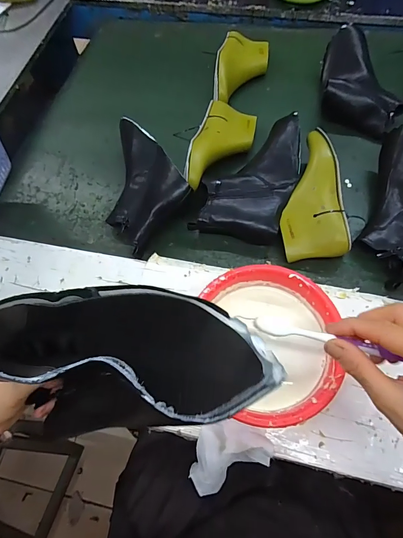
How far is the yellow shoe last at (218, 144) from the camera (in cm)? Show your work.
Edge pixels: (235, 109), (194, 190)
True size ≈ 17.4 cm
Size in pixels = √((235 - 194)² + (190 - 109)²) = 91 px
Focal length ≈ 320 px
Distance = focal length · true size / size in pixels = 320 · 17.4 / 91 = 61.2 cm
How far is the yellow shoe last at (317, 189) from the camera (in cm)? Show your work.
Edge pixels: (309, 132), (330, 258)
True size ≈ 22.1 cm
Size in pixels = √((330 - 309)² + (258 - 132)²) = 128 px
Distance = focal length · true size / size in pixels = 320 · 22.1 / 128 = 55.2 cm
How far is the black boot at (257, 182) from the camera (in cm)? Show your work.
Edge pixels: (296, 112), (246, 242)
True size ≈ 25.1 cm
Size in pixels = √((296 - 246)² + (242 - 112)²) = 139 px
Distance = focal length · true size / size in pixels = 320 · 25.1 / 139 = 57.8 cm
